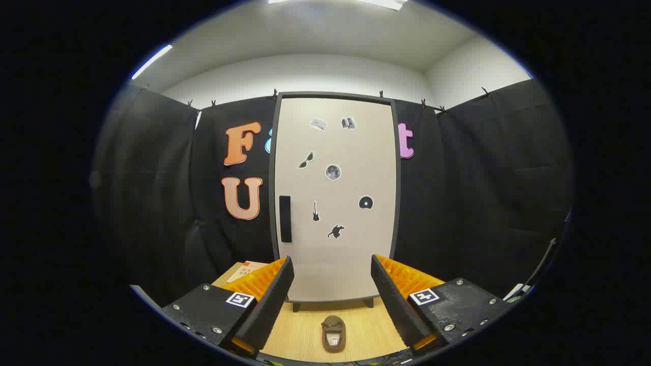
Can you measure point (233, 236) to point (233, 113)? In m, please. As the crow flies, point (233, 236) to point (233, 113) is 0.982 m.
Camera distance of point (320, 224)? In m, please. From the viewpoint of this photo, point (320, 224) is 0.440 m away.
I want to know how far point (349, 70) is from the camera. In m, please. In camera coordinates, point (349, 70) has a depth of 1.033 m.
Find the depth of point (436, 270). In m, please. Looking through the camera, point (436, 270) is about 0.894 m away.
